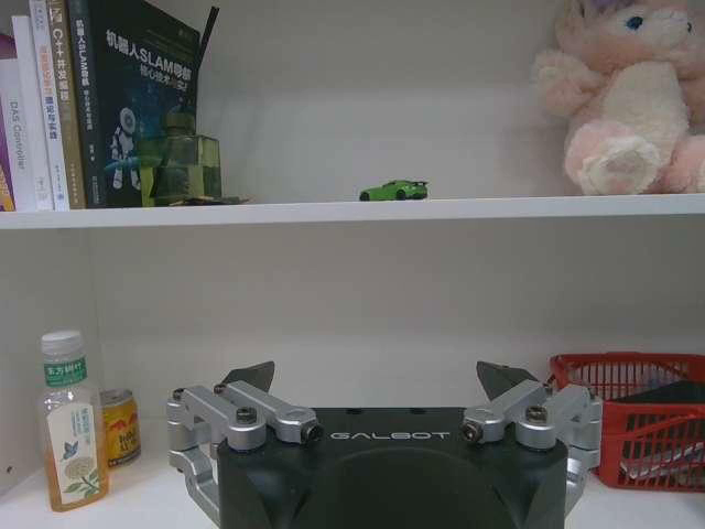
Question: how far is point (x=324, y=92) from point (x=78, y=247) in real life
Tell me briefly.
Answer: The distance separating point (x=78, y=247) and point (x=324, y=92) is roughly 44.2 cm.

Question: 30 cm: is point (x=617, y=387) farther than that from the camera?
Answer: yes

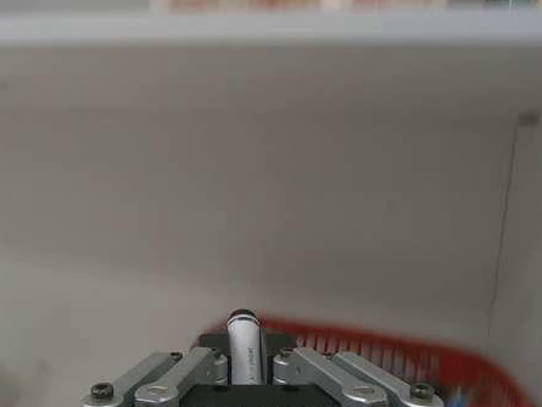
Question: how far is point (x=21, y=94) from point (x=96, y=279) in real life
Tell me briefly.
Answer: The distance separating point (x=96, y=279) and point (x=21, y=94) is roughly 22.4 cm.

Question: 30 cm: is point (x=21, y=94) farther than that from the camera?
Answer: yes

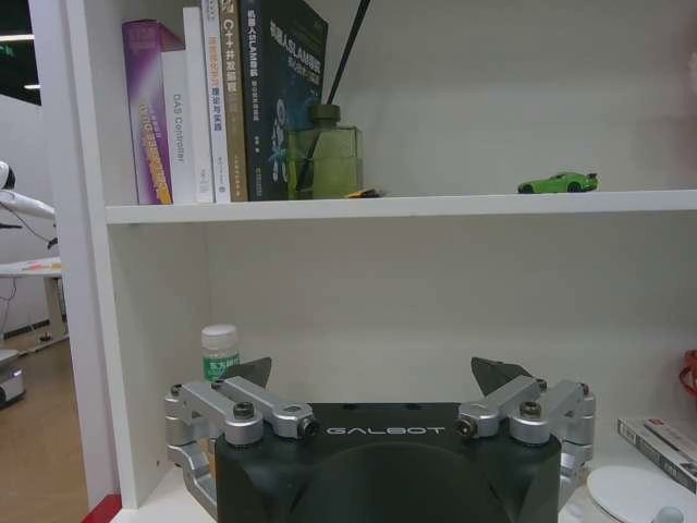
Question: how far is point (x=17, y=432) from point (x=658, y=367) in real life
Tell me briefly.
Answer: The distance separating point (x=658, y=367) and point (x=17, y=432) is roughly 268.1 cm.

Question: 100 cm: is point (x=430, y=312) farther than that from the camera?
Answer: no

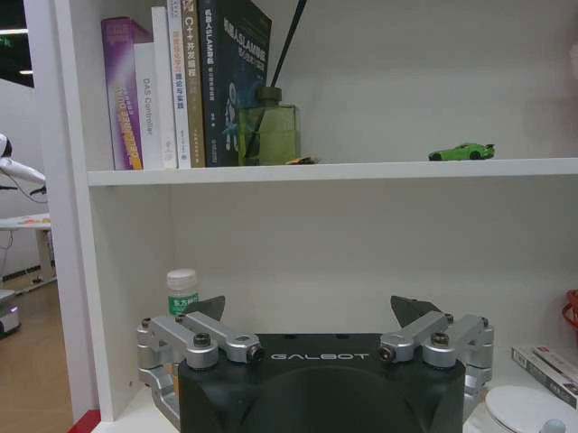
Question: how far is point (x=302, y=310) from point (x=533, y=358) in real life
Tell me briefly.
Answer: The distance separating point (x=533, y=358) and point (x=302, y=310) is roughly 39.5 cm.

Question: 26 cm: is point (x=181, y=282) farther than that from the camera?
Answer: yes

